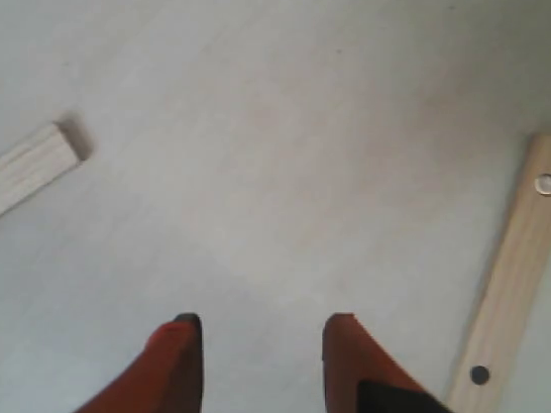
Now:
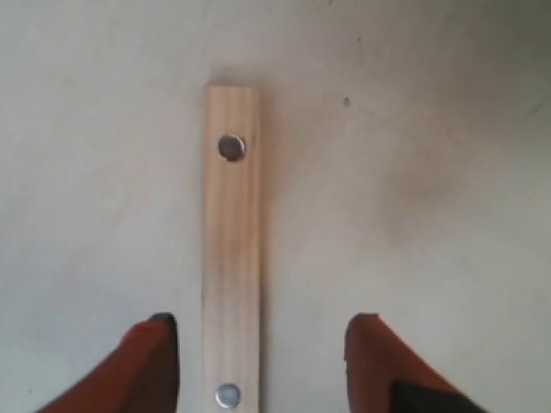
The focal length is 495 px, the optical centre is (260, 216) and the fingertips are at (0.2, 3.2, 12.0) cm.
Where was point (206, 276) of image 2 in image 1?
[491, 279]
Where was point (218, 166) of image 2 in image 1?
[531, 196]
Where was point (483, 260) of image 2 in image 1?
out of view
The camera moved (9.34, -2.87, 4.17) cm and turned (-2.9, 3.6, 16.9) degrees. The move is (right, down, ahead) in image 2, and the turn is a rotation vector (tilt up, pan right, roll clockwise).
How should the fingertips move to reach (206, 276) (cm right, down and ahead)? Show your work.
In image 1: (491, 279)
Lens distortion: small
Corrected for the turn = (491, 279) rotated by (2.9, -3.6, -16.9) degrees = (459, 189)
Parallax in x = 459 - 206 = 253 px
Pixels from centre = 459 - 260 = 199 px
Depth = (focal length * move right - pixels from centre * move ahead) / parallax = (495 * 9.34 - 199 * 4.17) / 253 = (4623.3 - 829.83) / 253 = 3793.47 / 253 = 15.0 cm
Right of the camera = (x - centre x) * depth / focal length = (206 - 260) * 15.0 / 495 = -1.6 cm
Down from the camera = (y - centre y) * depth / focal length = (276 - 216) * 15.0 / 495 = 1.8 cm
Offset = (right, down, depth) - fingertips = (-1.6, 1.8, 15.0) - (0.2, 3.2, 12.0) = (-1.8, -1.4, 3.0) cm
Would the fingertips close on that exact spot? no
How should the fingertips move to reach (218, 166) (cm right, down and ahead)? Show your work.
In image 1: (531, 196)
Lens distortion: small
Corrected for the turn = (531, 196) rotated by (2.9, -3.6, -16.9) degrees = (474, 100)
Parallax in x = 474 - 218 = 256 px
Pixels from centre = 474 - 260 = 214 px
Depth = (focal length * move right - pixels from centre * move ahead) / parallax = (495 * 9.34 - 214 * 4.17) / 256 = (4623.3 - 892.38) / 256 = 3730.92 / 256 = 14.6 cm
Right of the camera = (x - centre x) * depth / focal length = (218 - 260) * 14.6 / 495 = -1.2 cm
Down from the camera = (y - centre y) * depth / focal length = (166 - 216) * 14.6 / 495 = -1.5 cm
Offset = (right, down, depth) - fingertips = (-1.2, -1.5, 14.6) - (0.2, 3.2, 12.0) = (-1.4, -4.7, 2.6) cm
Would the fingertips close on that exact spot? no
